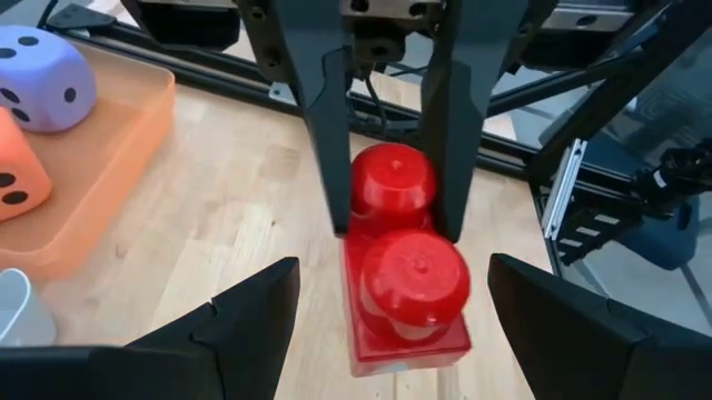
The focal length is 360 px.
Whats the length of the red block located at column 406, row 273
[metres] Number only. Answer: 0.064
Of the two, the red block located at column 406, row 273 and the orange die, which one is farther back? Answer: orange die
